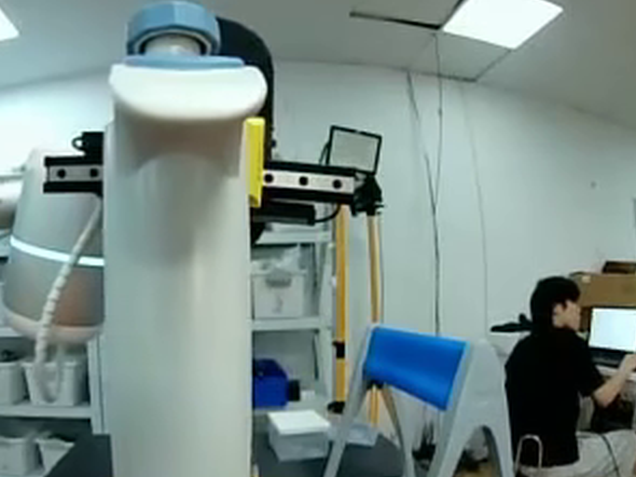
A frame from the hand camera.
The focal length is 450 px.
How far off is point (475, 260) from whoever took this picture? 308 centimeters
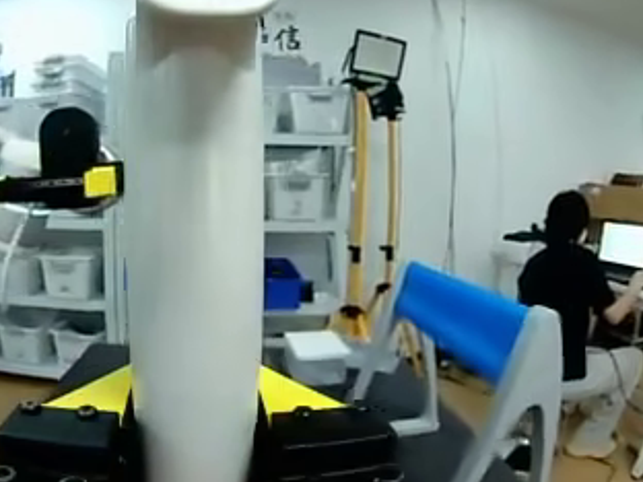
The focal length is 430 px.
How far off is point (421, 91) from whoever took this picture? 273 centimeters
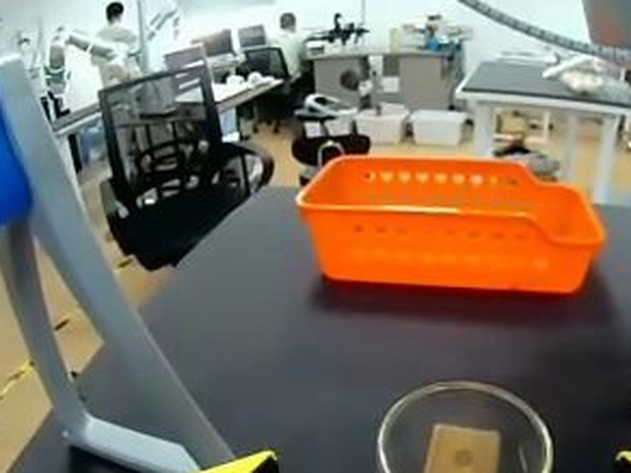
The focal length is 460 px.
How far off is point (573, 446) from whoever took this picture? 24 centimeters
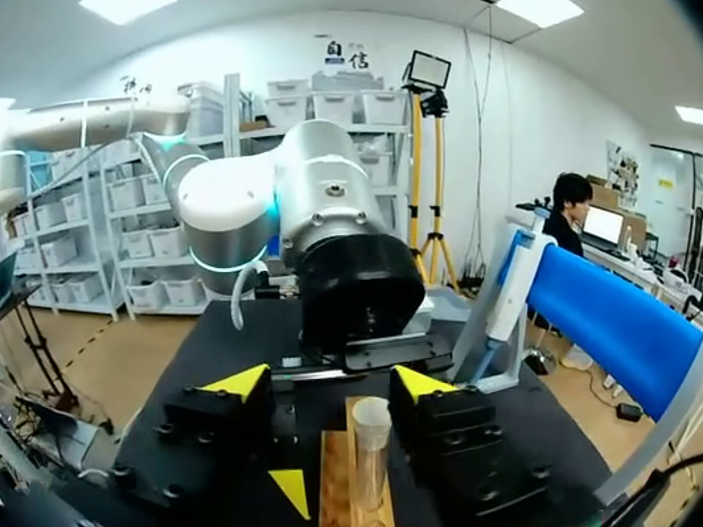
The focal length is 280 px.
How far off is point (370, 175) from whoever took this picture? 174 centimeters
